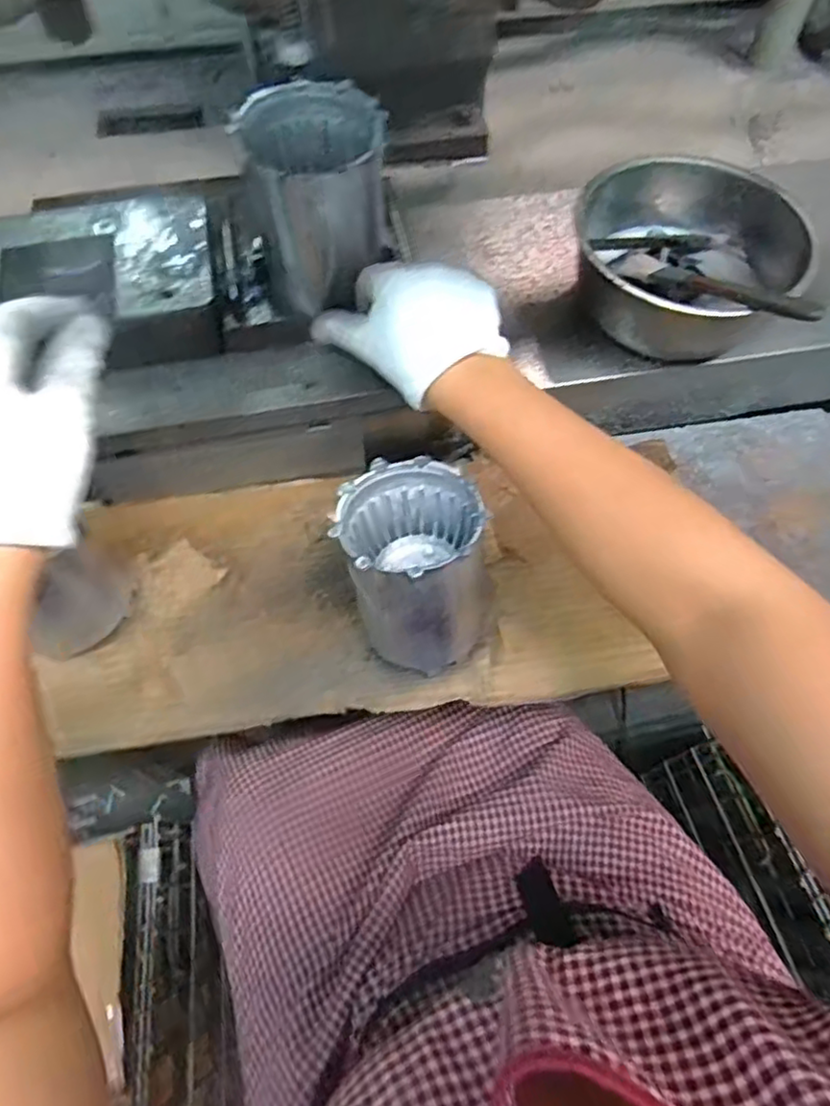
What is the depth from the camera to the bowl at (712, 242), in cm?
56.0
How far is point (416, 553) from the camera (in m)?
0.411
